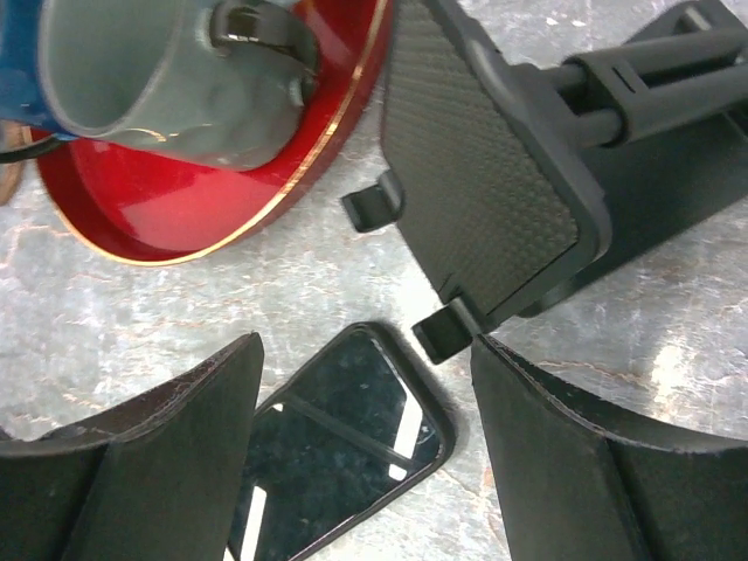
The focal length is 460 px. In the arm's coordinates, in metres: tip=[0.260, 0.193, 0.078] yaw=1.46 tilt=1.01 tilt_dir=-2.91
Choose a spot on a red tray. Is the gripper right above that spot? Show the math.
Red tray: pixel (142, 207)
Spot straight below the gripper: (436, 334)
Offset right in the image ≈ -0.200 m
Offset up in the image ≈ 0.080 m
Image right, in the arm's axes = (cos(yaw), sin(yaw)) = (cos(1.46), sin(1.46)) = (0.111, 0.994)
Image up, in the arm's axes = (-sin(yaw), cos(yaw)) = (-0.994, 0.111)
Move = offset right × image right + offset up × image up = -0.200 × (0.111, 0.994) + 0.080 × (-0.994, 0.111) = (-0.102, -0.190) m
New position = tip + move = (0.260, 0.193) + (-0.102, -0.190) = (0.158, 0.003) m
Distance to move = √((-0.102)² + (-0.190)²) = 0.216 m
Lined up (within 0.02 m)? 0.216 ≥ 0.02, so no
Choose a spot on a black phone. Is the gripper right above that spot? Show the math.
Black phone: pixel (354, 431)
Spot straight below the gripper: (436, 334)
Offset right in the image ≈ -0.038 m
Offset up in the image ≈ -0.046 m
Image right, in the arm's axes = (cos(yaw), sin(yaw)) = (cos(1.46), sin(1.46)) = (0.111, 0.994)
Image up, in the arm's axes = (-sin(yaw), cos(yaw)) = (-0.994, 0.111)
Move = offset right × image right + offset up × image up = -0.038 × (0.111, 0.994) + (-0.046) × (-0.994, 0.111) = (0.042, -0.043) m
New position = tip + move = (0.260, 0.193) + (0.042, -0.043) = (0.302, 0.150) m
Distance to move = √(0.042² + (-0.043)²) = 0.060 m
Lined up (within 0.02 m)? 0.060 ≥ 0.02, so no
